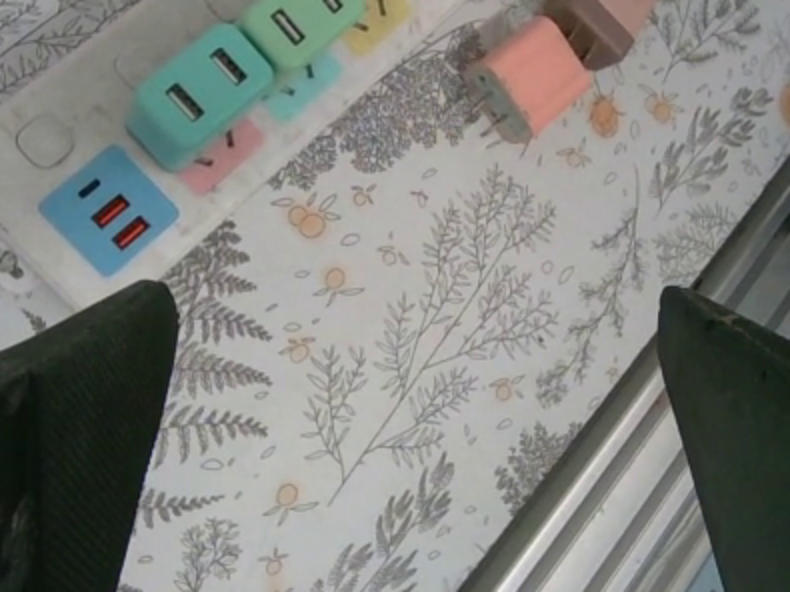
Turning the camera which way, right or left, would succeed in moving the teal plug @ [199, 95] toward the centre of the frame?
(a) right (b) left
b
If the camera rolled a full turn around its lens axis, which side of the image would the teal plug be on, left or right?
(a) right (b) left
b
